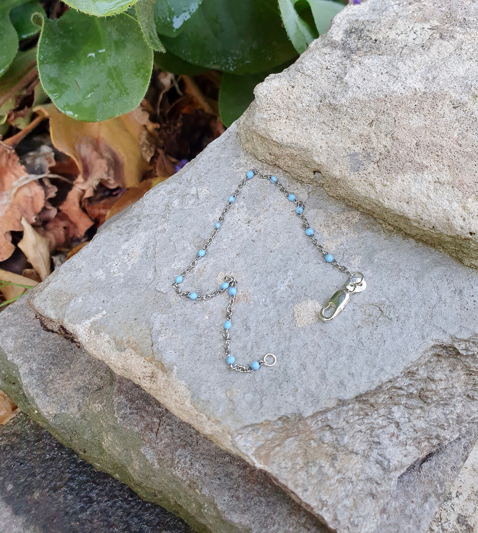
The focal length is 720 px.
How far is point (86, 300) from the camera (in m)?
0.233
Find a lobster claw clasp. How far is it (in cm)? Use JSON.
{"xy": [335, 305], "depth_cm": 22.6}
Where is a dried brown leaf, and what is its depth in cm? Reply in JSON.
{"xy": [35, 250], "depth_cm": 30.8}
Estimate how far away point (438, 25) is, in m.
0.243
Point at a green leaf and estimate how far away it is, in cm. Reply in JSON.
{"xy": [94, 65], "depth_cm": 27.1}
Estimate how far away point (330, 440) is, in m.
0.219
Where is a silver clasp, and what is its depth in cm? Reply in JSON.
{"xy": [343, 296], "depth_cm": 22.7}
